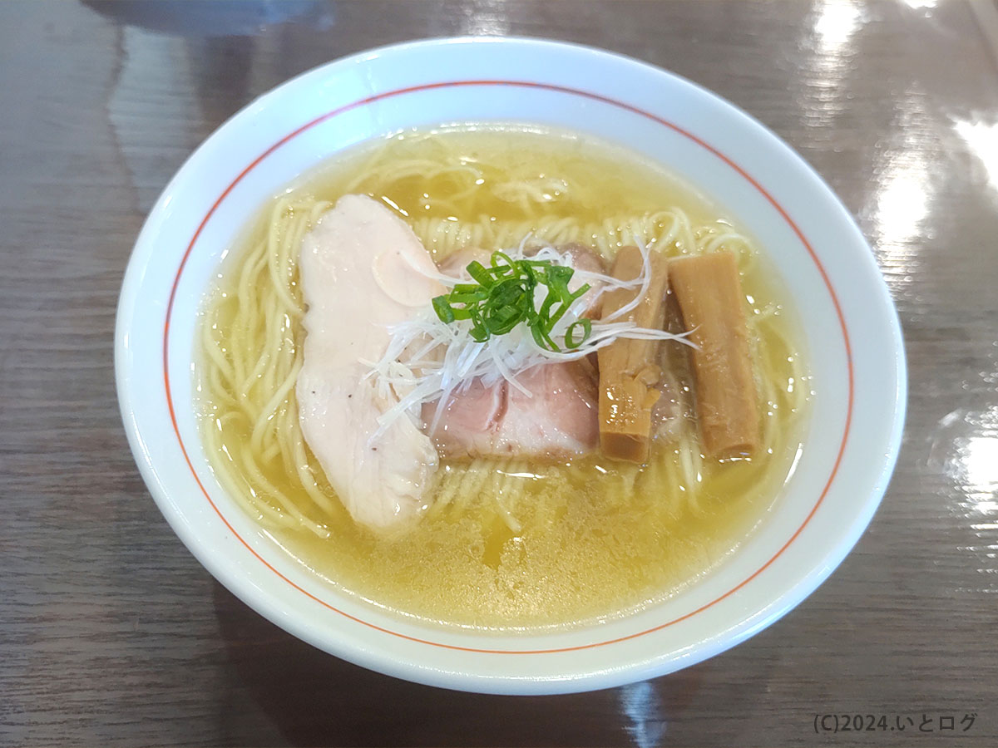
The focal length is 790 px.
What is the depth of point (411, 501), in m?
0.234
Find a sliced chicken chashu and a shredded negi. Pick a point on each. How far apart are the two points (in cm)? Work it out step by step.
Sliced chicken chashu: pixel (356, 330), depth ≈ 25.3 cm
Shredded negi: pixel (501, 329), depth ≈ 22.6 cm
Gap in the image plane ≈ 4.6 cm
Depth gap = 25.3 - 22.6 = 2.7 cm
Straight-line distance = sqrt(gap in the image plane^2 + depth gap^2) = sqrt(4.6^2 + 2.7^2) = 5.3 cm
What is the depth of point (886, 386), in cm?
20.6
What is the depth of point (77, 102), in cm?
32.2
